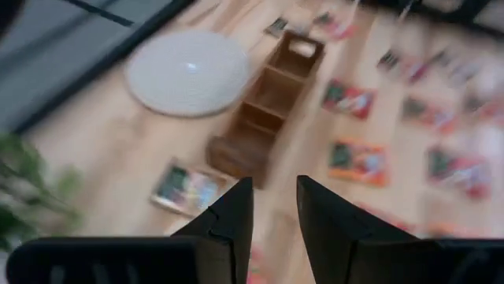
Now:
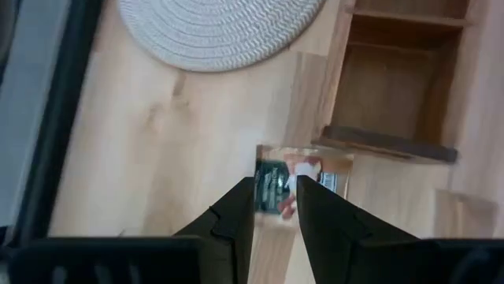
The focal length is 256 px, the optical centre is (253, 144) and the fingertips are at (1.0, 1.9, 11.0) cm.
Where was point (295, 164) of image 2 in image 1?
[193, 172]
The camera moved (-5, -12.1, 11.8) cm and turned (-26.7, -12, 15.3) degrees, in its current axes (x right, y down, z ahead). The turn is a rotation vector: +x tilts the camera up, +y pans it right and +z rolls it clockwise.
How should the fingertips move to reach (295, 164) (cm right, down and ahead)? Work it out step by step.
Match in image 1: (193, 172)
Lens distortion: small
With the camera's turn undone = (193, 172) rotated by (26.7, 12, -15.3) degrees = (240, 59)
Disparity in y = 59 - 164 = -105 px
Pixels from centre = 59 - 144 = -85 px
Depth = (focal length × move down - pixels from centre × move ahead) / disparity = (256 × (-12.1) - (-85) × 11.8) / (-105) = (-3097.6 - (-1003)) / (-105) = -2094.6 / (-105) = 19.9 cm
Right of the camera = (x - centre x) × depth / focal length = (295 - 253) × 19.9 / 256 = 3.3 cm
Down from the camera = (y - centre y) × depth / focal length = (164 - 144) × 19.9 / 256 = 1.6 cm
From the fingertips = (right, down, depth) - fingertips = (3.3, 1.6, 19.9) - (1.0, 1.9, 11.0) = (2.3, -0.3, 8.9) cm
Between the fingers? no
